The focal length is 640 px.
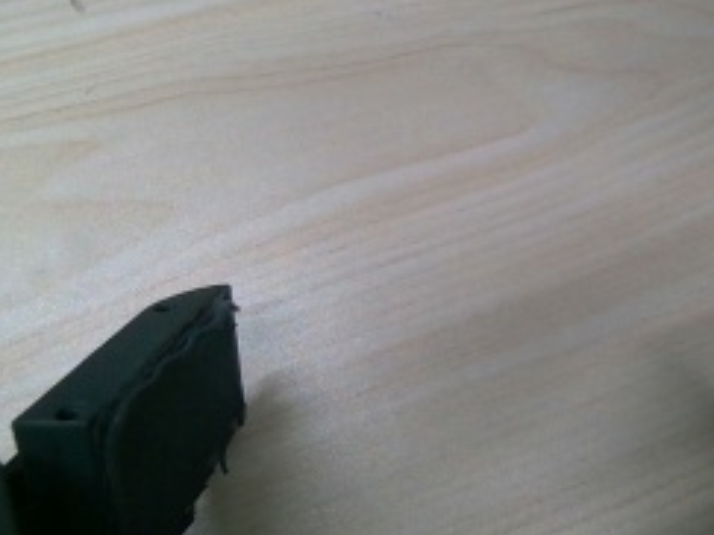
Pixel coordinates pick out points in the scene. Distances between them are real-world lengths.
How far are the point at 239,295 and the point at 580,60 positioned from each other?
9.0 cm

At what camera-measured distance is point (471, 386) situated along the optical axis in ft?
0.341

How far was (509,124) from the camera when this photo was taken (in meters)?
0.132

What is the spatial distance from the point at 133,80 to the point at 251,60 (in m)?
0.026

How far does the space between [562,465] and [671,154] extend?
0.069 m

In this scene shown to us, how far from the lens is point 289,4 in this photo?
15.8cm

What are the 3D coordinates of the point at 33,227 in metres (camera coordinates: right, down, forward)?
(-0.061, -0.007, 0.131)

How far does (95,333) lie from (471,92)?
8.8 centimetres

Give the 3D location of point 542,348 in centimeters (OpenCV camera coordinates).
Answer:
(3.2, 1.4, 10.6)

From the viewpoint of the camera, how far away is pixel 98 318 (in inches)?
4.68

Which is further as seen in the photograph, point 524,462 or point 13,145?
point 13,145

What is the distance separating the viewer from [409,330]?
11.0 centimetres

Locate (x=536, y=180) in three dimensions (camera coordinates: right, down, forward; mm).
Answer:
(36, -17, 124)

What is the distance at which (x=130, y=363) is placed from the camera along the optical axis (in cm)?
7.2

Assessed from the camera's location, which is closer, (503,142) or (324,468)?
(324,468)

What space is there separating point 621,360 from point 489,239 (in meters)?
0.033

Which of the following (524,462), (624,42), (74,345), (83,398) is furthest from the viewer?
(624,42)

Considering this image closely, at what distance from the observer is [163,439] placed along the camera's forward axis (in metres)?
0.071

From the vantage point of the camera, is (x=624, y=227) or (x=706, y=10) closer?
(x=624, y=227)

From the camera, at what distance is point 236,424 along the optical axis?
9.5cm

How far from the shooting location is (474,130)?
0.434ft

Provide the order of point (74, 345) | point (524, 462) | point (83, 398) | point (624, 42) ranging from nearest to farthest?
point (83, 398) < point (524, 462) < point (74, 345) < point (624, 42)

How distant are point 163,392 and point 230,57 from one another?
100mm
